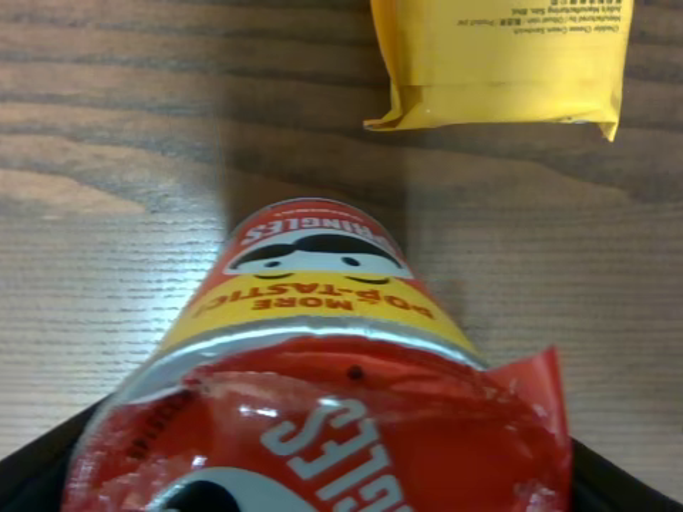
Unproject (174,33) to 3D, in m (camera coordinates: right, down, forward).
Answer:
(-0.050, -0.067, 0.135)

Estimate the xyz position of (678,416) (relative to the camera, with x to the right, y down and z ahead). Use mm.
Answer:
(127, 61, 184)

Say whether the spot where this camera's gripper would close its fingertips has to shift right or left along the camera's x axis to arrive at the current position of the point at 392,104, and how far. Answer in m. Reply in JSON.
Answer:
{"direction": "right", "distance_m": 0.022}

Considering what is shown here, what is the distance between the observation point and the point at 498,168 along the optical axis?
15.3 cm

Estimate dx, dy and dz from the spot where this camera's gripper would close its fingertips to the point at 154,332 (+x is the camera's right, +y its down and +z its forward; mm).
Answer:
(-59, -7, 65)

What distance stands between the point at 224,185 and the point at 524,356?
0.123 m

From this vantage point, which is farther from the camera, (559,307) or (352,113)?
(559,307)

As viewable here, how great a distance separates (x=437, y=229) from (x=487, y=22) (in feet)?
0.209

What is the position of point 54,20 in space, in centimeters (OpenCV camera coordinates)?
(-8.6, -7.1, 13.2)

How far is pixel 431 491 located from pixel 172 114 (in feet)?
0.420

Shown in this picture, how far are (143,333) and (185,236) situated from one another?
0.040 meters

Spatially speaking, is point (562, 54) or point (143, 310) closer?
point (562, 54)

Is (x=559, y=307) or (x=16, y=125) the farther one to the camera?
(x=559, y=307)

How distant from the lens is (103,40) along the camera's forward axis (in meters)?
0.134

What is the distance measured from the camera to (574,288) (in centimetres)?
16.7

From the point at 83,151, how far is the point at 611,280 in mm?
183

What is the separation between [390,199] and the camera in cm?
15.4

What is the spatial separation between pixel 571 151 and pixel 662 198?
0.119 feet

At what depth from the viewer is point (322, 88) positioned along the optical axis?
143mm

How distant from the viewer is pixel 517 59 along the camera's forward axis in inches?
4.81

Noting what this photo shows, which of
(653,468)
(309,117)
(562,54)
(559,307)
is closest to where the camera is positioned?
(562,54)

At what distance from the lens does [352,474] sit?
0.194 ft

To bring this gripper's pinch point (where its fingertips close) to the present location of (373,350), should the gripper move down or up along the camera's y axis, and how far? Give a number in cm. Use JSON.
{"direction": "up", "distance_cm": 2.2}

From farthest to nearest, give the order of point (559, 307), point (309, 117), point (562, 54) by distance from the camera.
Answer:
point (559, 307)
point (309, 117)
point (562, 54)

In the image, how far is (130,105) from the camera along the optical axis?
14.0 centimetres

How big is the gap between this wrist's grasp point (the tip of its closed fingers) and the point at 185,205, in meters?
0.086

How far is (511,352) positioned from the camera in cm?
17.2
